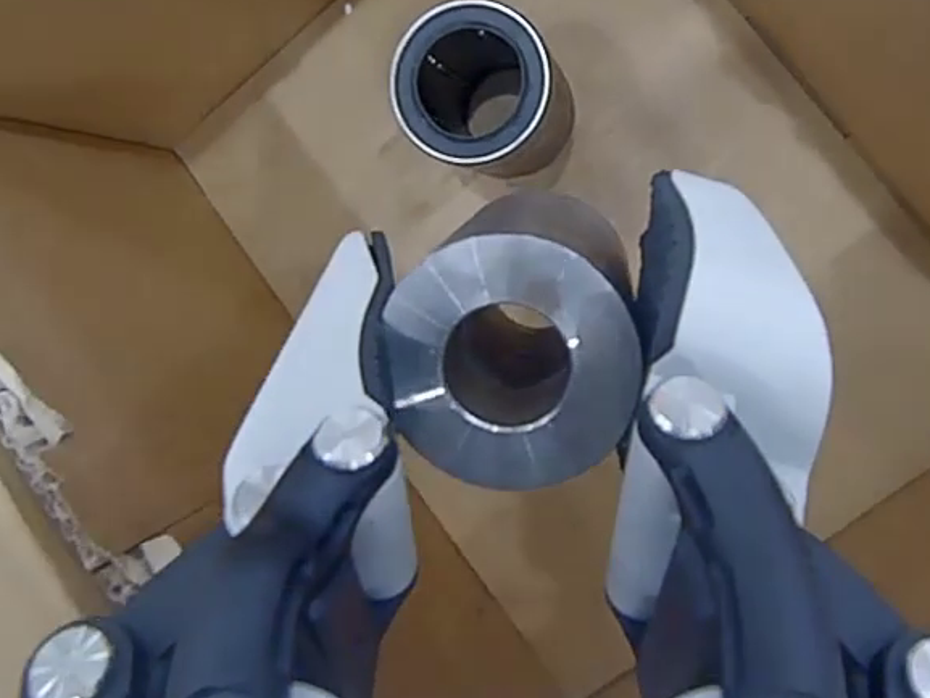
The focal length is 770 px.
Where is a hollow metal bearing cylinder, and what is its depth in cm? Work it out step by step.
Location: (532, 416)
Edge pixels: (387, 360), (634, 324)
Apparent size = sqrt((634 - 387)**2 + (360 - 324)**2) = 250 px
Actual size ~ 3.3 cm
Distance = focal length * actual size / apparent size = 770 * 3.3 / 250 = 10.2 cm
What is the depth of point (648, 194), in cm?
29.6
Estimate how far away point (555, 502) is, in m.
0.302
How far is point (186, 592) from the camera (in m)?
0.078
